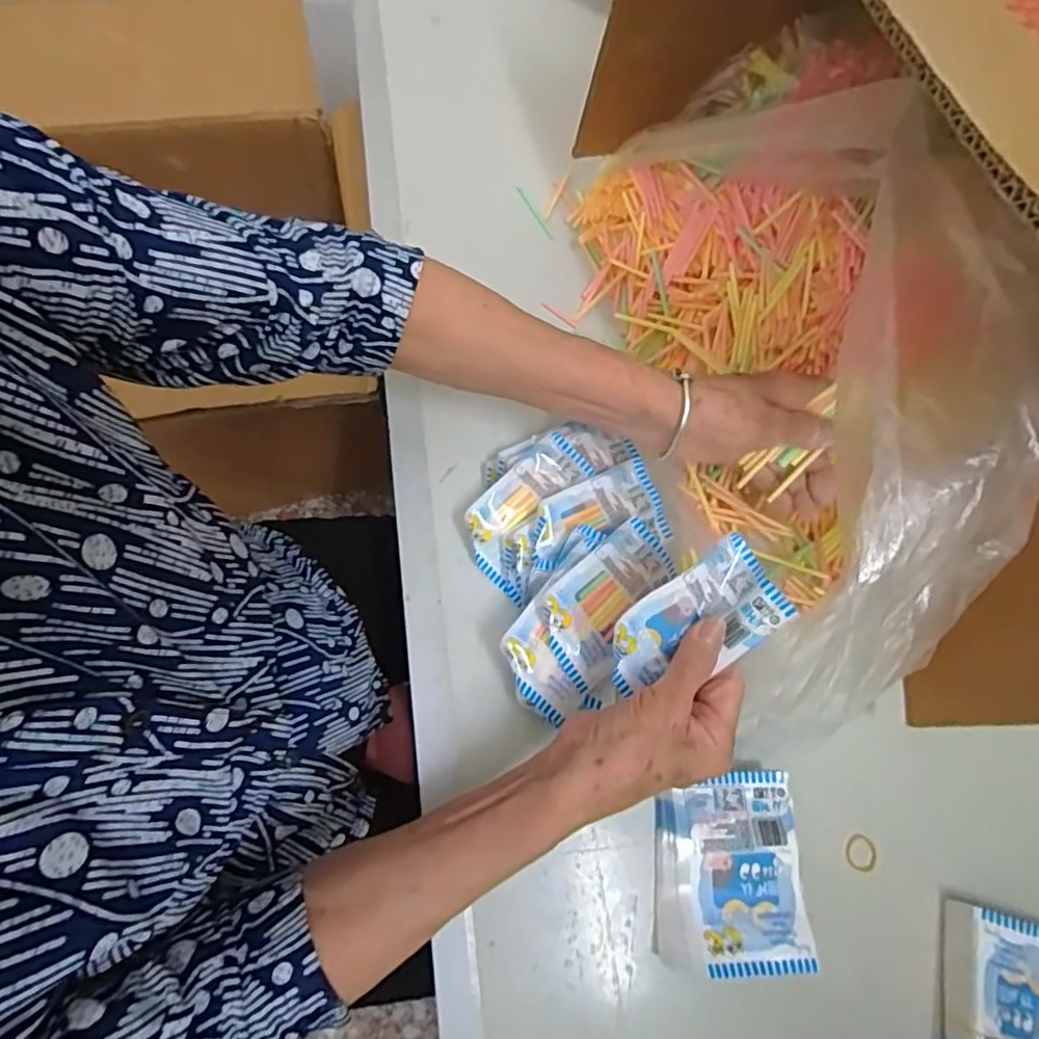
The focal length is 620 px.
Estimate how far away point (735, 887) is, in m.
0.353
